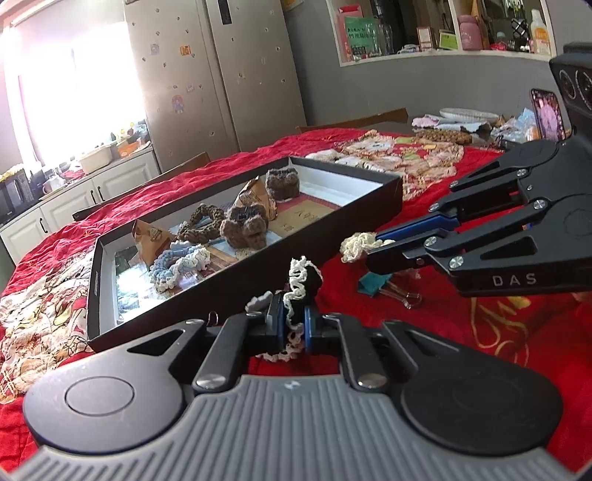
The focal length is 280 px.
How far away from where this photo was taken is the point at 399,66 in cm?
97.2

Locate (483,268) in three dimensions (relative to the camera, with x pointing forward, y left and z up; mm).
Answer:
(95, -80, -14)

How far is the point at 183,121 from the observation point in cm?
128.4

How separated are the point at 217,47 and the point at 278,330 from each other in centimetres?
157.8

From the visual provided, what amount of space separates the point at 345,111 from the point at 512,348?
4.924 feet

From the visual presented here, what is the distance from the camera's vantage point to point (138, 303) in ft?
0.733

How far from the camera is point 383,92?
1.123 metres

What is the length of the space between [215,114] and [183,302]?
1.418 metres

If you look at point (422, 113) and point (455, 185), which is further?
point (422, 113)

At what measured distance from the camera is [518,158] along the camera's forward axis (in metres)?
0.133

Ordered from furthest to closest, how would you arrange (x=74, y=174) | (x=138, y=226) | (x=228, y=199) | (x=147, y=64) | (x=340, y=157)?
(x=74, y=174), (x=147, y=64), (x=340, y=157), (x=228, y=199), (x=138, y=226)

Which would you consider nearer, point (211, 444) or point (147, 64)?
point (211, 444)

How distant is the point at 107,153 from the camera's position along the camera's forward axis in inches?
59.40

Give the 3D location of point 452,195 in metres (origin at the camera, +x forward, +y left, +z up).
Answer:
(0.157, -0.104, 0.026)

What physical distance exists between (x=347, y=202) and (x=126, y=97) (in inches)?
85.43

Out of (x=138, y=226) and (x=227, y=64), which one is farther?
(x=227, y=64)

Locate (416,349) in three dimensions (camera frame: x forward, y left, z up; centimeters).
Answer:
(7.1, -3.7, -3.4)

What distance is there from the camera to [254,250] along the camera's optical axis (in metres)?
0.272

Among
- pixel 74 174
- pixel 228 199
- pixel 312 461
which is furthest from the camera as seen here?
pixel 74 174

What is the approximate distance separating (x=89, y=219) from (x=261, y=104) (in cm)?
122.4

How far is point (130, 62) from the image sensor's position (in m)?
1.156

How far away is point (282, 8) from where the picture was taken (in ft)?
4.203

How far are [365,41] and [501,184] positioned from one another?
1.356m
